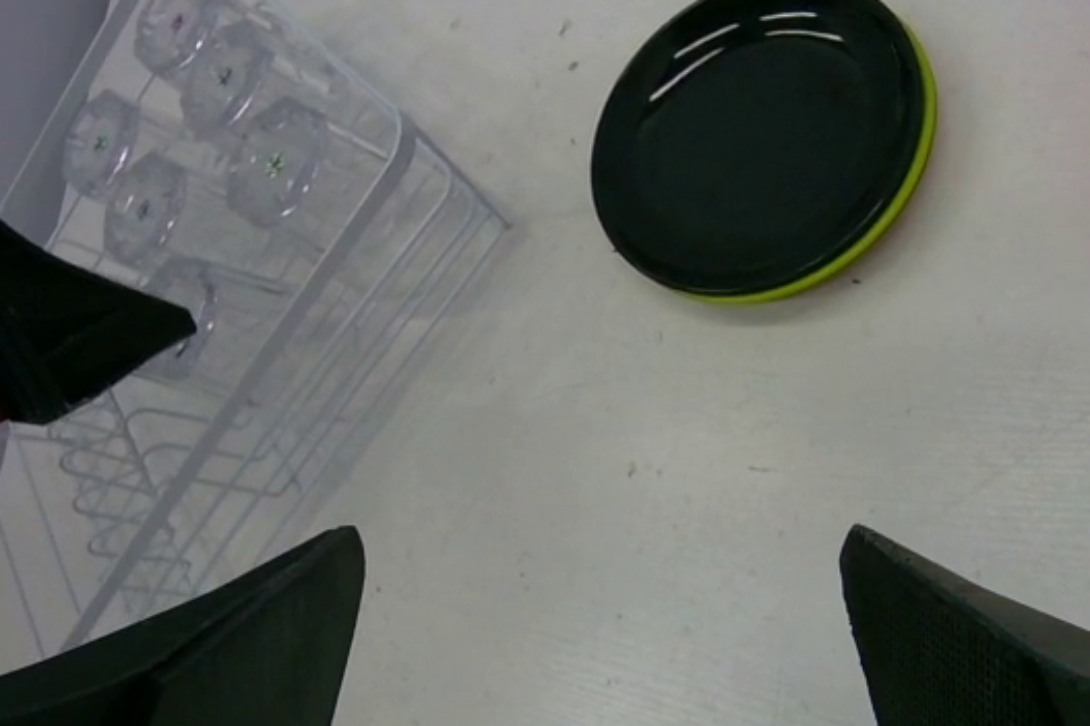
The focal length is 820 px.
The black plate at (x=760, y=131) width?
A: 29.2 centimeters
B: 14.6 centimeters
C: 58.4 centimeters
B
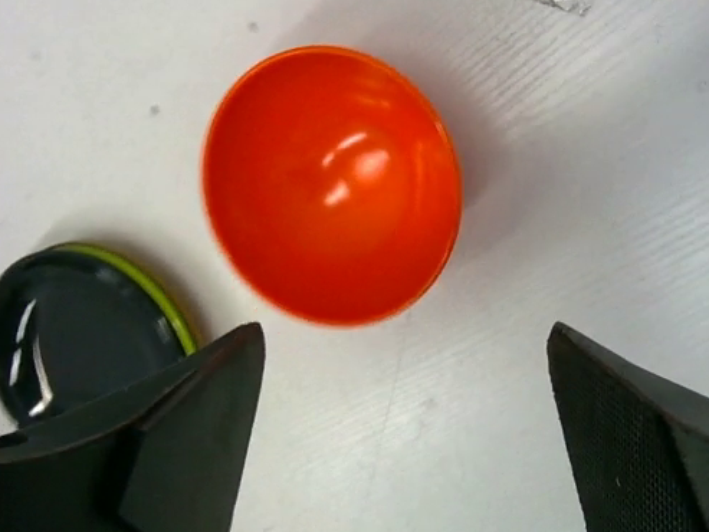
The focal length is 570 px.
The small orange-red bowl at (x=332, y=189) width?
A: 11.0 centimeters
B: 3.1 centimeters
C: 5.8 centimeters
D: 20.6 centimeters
A
